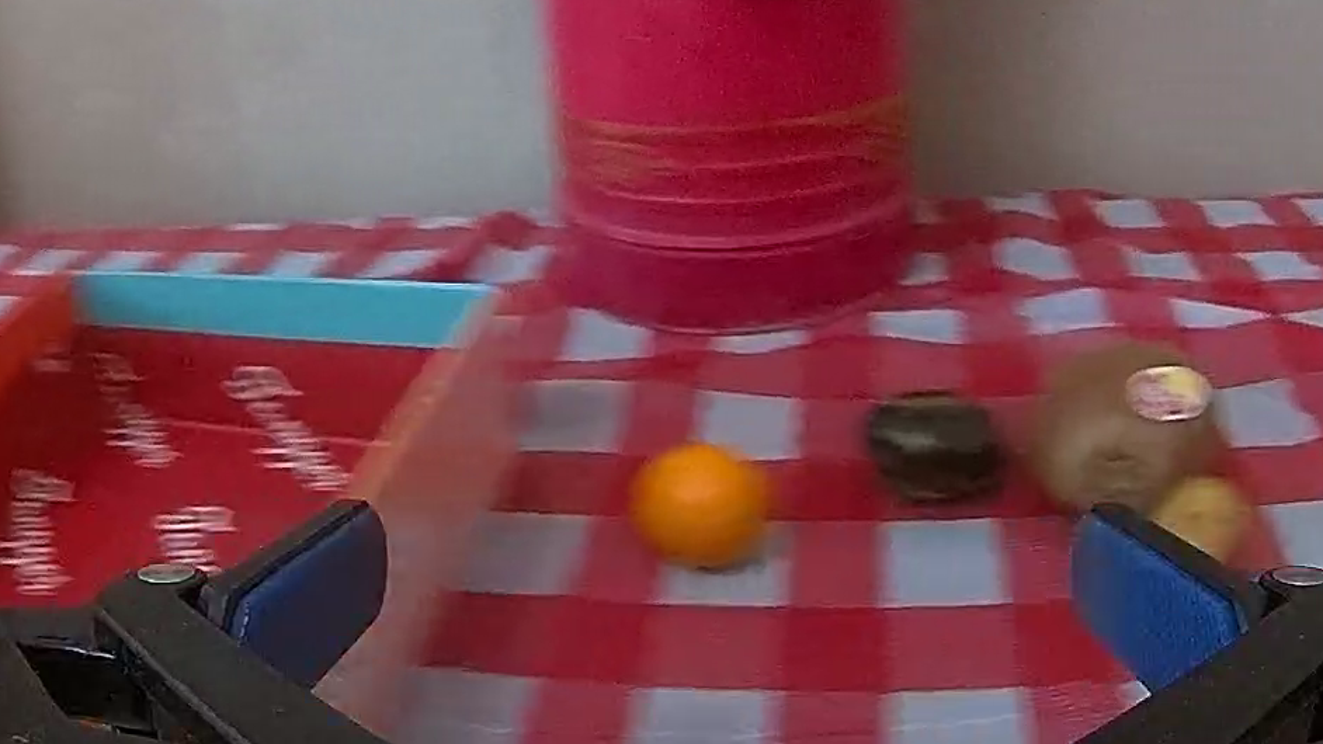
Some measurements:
> Before I pick it up, is the orange fruit near (697, 501) wider than 70 mm? Return a boolean.
false
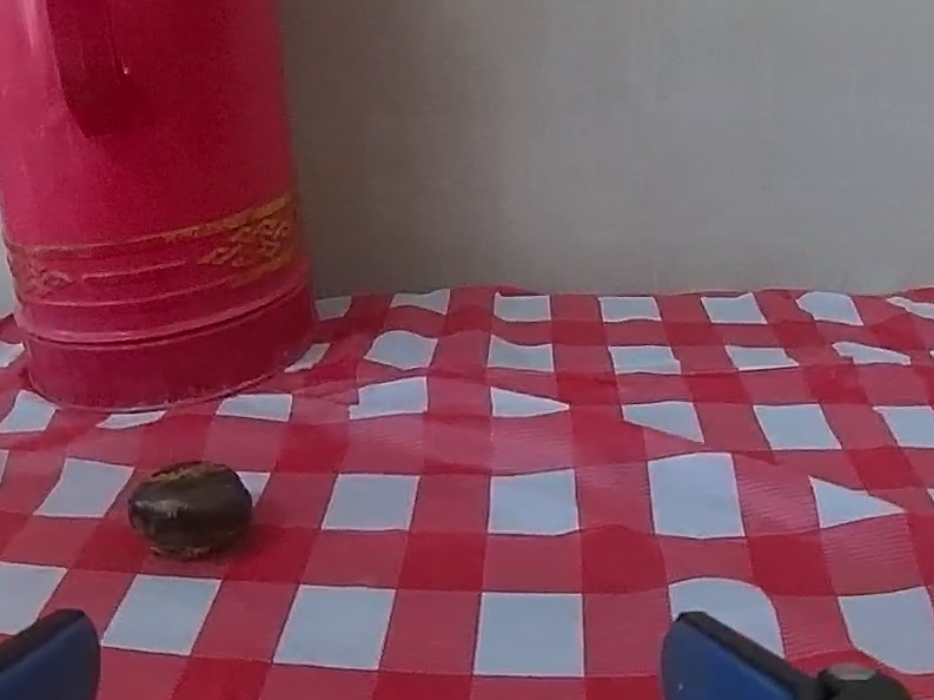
> Before I pick it up, is the dark brown fruit near (192, 508) wider than 100 mm? Return a boolean.
false
